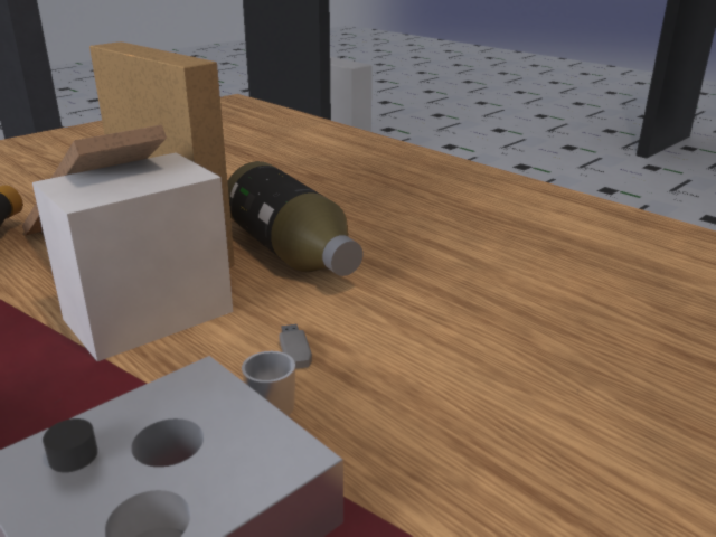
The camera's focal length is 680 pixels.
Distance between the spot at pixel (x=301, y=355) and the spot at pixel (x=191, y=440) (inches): 4.8 inches
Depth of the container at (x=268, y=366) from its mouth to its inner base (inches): 1.0 inches
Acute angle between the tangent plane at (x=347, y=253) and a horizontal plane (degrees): 90 deg
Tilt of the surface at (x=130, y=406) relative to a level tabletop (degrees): 0 deg
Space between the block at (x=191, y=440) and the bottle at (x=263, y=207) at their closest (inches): 6.1 inches
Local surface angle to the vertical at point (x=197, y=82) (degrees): 0 deg
